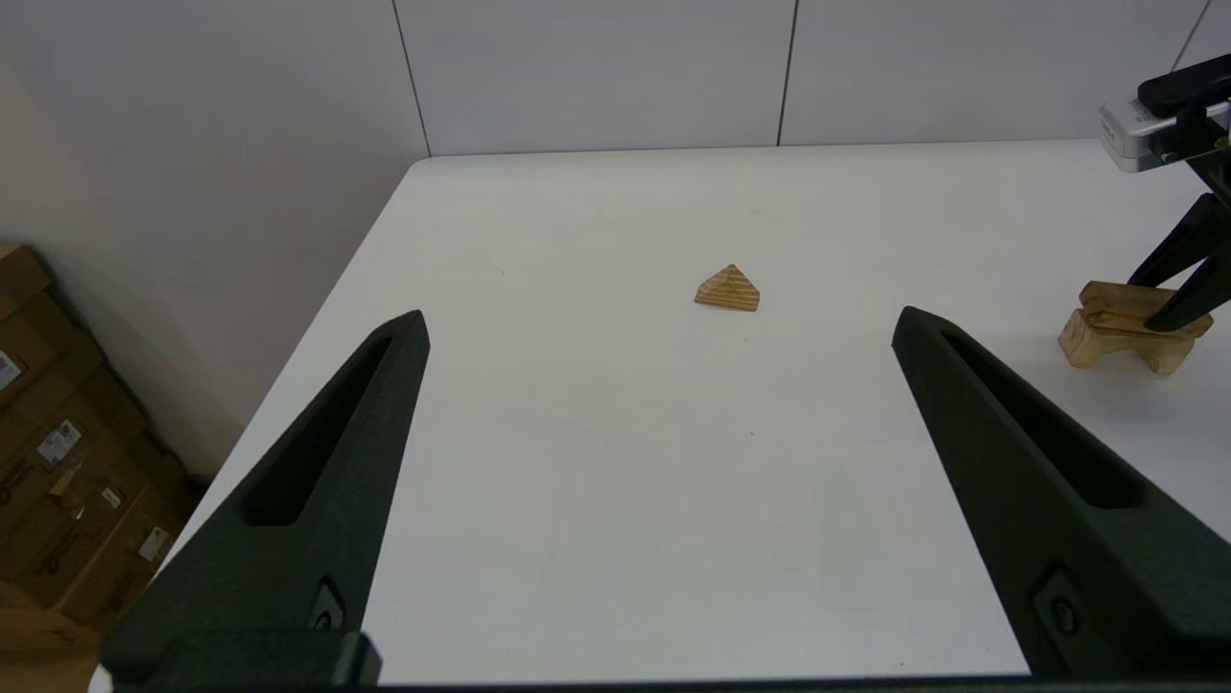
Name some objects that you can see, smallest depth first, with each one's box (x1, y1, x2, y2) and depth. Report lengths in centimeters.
- wooden arch block: [1059, 282, 1213, 374], 39.0 cm
- wooden triangle block: [694, 264, 760, 311], 48.1 cm
- brown cardboard box: [0, 244, 50, 320], 86.4 cm
- brown cardboard box: [0, 293, 79, 405], 88.1 cm
- brown cardboard box: [0, 334, 102, 460], 89.2 cm
- brown cardboard box: [0, 498, 103, 607], 91.7 cm
- brown cardboard box: [0, 368, 145, 543], 99.8 cm
- brown cardboard box: [49, 454, 146, 541], 101.1 cm
- brown cardboard box: [62, 486, 187, 632], 105.8 cm

